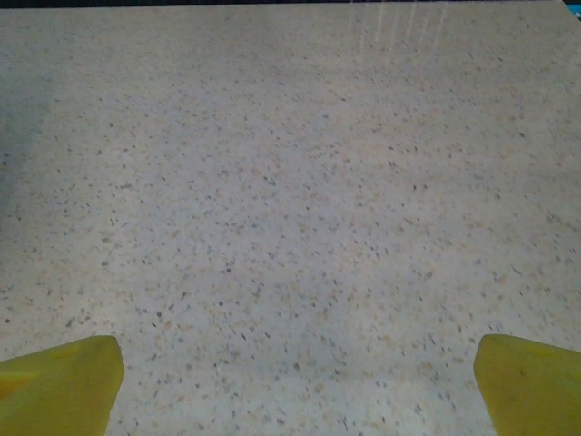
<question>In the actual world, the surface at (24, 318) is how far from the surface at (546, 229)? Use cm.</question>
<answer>30.2 cm.</answer>
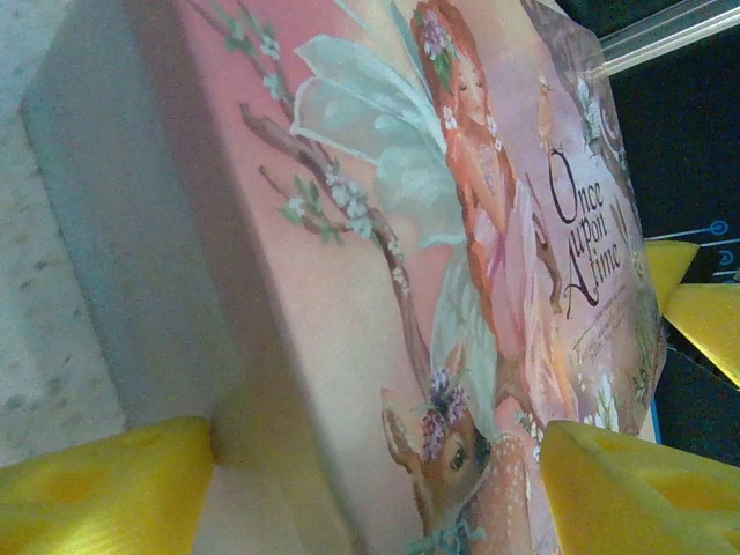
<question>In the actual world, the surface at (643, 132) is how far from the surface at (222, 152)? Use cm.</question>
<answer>68.2 cm.</answer>
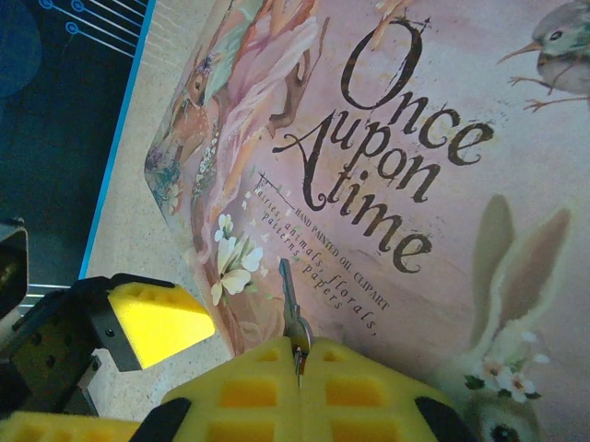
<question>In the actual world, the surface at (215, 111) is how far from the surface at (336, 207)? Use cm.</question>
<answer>9.4 cm.</answer>
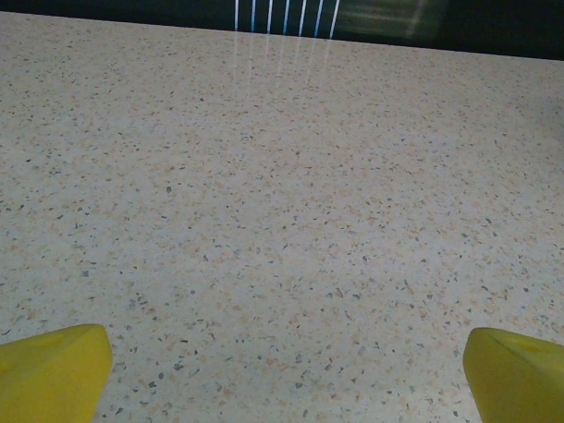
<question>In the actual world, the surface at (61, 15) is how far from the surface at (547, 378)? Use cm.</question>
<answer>50.2 cm.</answer>
